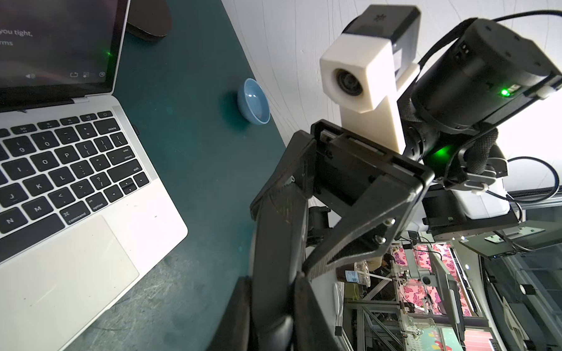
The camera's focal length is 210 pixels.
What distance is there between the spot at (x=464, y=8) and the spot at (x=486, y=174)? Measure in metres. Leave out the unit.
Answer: 0.543
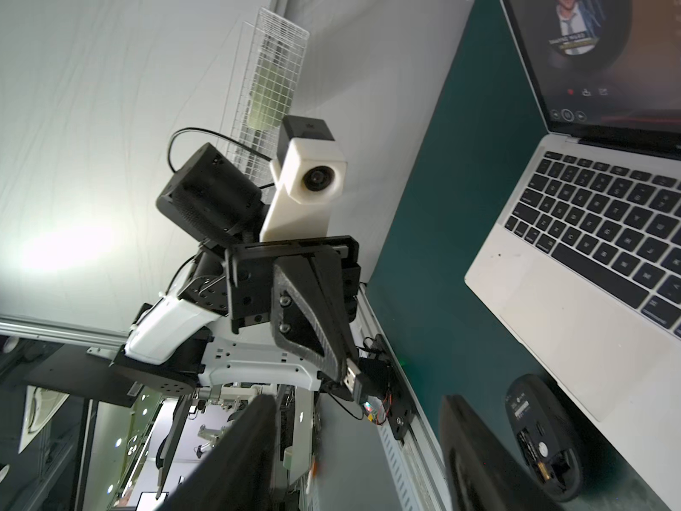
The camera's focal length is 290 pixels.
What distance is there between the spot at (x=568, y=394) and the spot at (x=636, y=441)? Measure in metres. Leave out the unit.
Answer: 0.054
